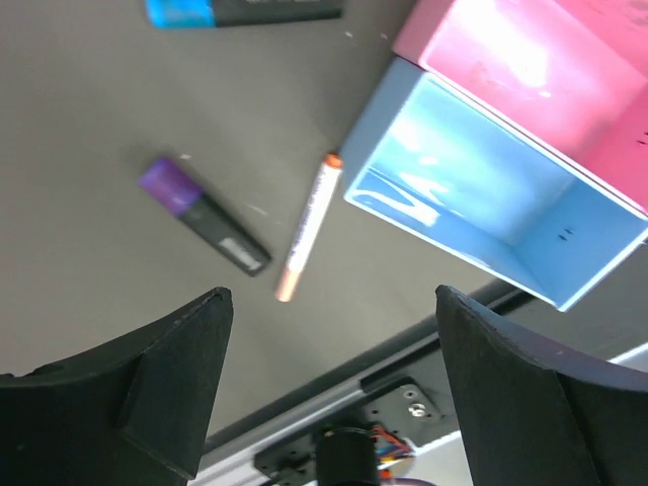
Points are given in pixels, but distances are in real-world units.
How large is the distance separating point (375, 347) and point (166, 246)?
0.659 feet

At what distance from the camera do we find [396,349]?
368 millimetres

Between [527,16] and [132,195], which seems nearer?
[527,16]

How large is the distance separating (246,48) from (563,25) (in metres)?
0.192

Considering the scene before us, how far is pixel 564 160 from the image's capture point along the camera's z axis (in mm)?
207

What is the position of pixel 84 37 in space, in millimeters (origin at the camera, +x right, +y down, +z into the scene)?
(-141, -119, 226)

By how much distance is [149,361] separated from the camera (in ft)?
0.274

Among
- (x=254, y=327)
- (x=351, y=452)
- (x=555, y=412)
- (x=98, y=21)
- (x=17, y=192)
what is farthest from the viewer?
(x=351, y=452)

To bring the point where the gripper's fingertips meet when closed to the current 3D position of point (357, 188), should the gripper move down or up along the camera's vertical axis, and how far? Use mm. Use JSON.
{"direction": "up", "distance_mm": 51}

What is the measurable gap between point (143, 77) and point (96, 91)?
0.101ft

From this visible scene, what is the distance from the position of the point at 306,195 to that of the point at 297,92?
0.071 metres

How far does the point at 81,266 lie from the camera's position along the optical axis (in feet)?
0.981

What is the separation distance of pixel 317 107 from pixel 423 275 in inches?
6.32

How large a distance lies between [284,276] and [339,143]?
11.2 centimetres

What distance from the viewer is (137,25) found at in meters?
0.225

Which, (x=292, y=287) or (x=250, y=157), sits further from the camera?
(x=292, y=287)

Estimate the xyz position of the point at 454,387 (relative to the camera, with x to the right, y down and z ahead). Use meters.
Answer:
(0.039, 0.045, 0.124)

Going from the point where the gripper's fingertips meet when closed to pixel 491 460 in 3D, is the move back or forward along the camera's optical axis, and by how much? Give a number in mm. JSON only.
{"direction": "back", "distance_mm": 55}

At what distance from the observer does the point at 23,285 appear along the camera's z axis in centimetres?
30.3

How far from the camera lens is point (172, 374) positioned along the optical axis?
0.311 feet

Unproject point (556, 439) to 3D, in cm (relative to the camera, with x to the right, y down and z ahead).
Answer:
(3.8, 3.3, 6.6)

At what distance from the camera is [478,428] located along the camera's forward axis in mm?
103

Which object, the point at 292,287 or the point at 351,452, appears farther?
the point at 351,452

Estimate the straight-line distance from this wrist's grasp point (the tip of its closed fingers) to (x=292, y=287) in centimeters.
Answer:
17.0

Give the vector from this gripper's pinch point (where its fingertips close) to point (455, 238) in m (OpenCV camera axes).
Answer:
(0.079, -0.022, 0.101)

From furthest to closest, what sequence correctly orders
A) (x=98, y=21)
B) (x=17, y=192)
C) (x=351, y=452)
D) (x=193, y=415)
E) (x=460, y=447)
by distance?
(x=460, y=447), (x=351, y=452), (x=17, y=192), (x=98, y=21), (x=193, y=415)

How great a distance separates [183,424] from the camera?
0.102 m
